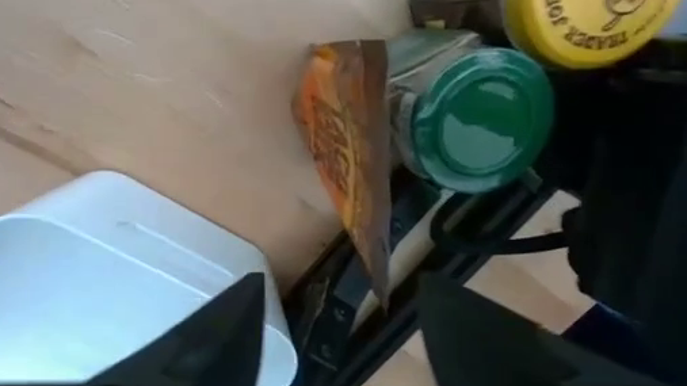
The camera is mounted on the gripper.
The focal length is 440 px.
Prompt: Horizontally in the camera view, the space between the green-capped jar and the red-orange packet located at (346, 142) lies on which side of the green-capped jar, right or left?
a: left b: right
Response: a

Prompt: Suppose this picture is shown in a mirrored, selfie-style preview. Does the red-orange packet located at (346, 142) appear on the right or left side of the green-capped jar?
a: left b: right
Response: b

